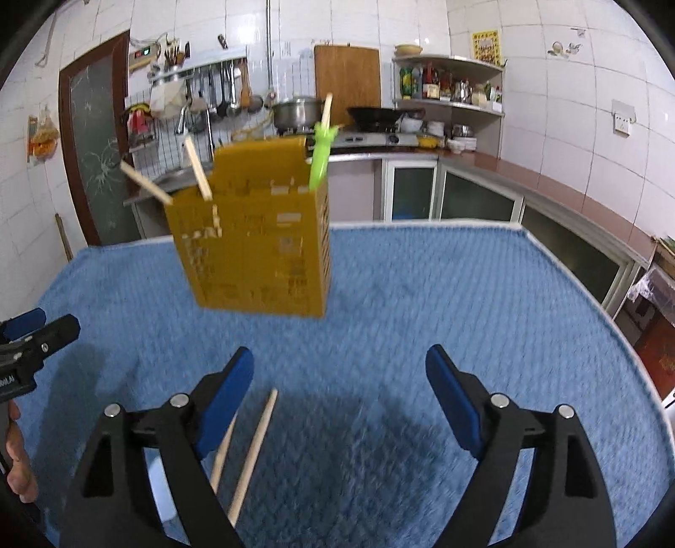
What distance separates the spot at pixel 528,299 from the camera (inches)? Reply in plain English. The spot at pixel 528,299 sits 10.4in from the camera.
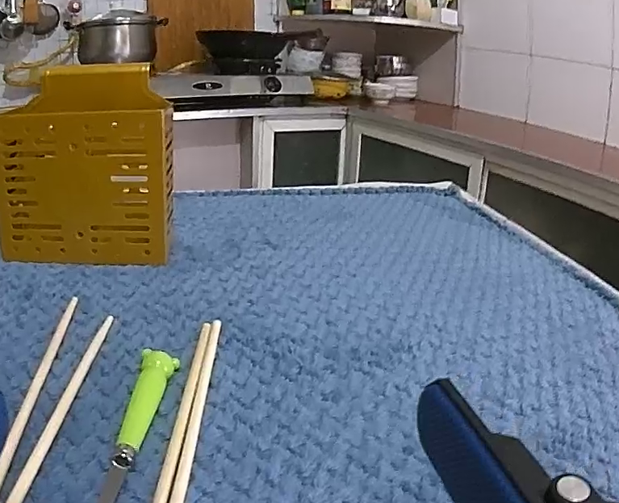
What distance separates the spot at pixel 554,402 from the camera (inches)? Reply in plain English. The spot at pixel 554,402 sits 10.7in from the camera.
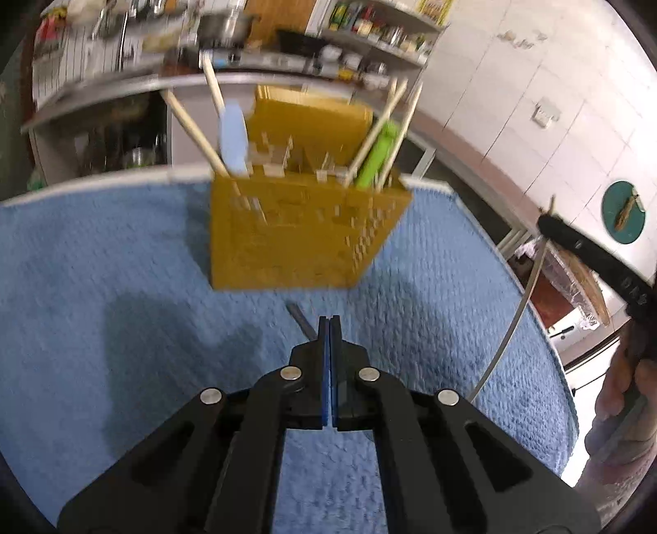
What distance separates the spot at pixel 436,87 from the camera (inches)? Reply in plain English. The spot at pixel 436,87 sits 49.1in from the camera.
